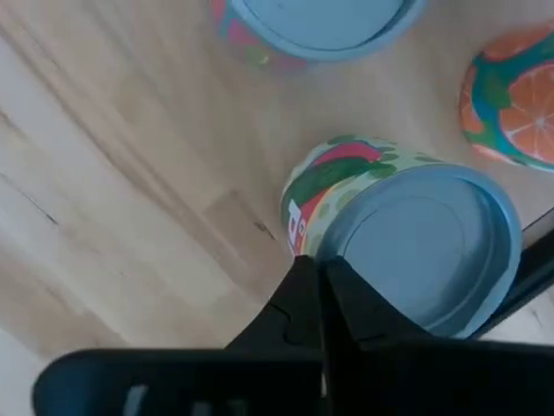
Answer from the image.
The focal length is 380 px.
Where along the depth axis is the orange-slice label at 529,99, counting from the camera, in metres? About 0.154 metres.
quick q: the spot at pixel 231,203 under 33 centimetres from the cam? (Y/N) Y.
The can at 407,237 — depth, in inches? About 4.8 inches.
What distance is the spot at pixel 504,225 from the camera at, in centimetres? About 12.3 centimetres.
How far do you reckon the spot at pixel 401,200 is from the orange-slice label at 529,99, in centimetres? About 8.7 centimetres.
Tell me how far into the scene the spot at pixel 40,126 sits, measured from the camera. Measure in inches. About 7.2 inches.
